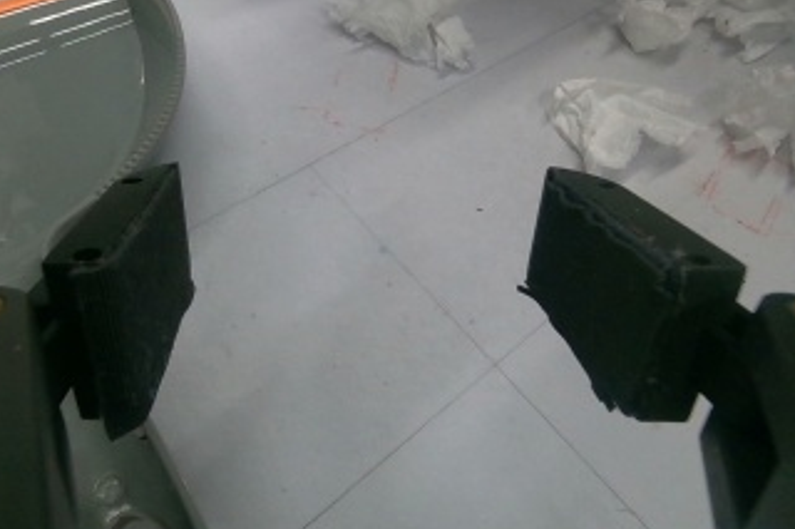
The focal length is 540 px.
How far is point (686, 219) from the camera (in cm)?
19.6
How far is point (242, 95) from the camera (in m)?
0.212
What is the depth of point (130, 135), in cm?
19.6
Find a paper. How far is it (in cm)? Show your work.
Position in the image: (604, 110)
Edges: (555, 125), (696, 125)
Apparent span = 696 - 555 = 141 px
True span ≈ 5.3 cm
Depth = focal length · true span / apparent span = 540 · 5.3 / 141 = 20.3 cm
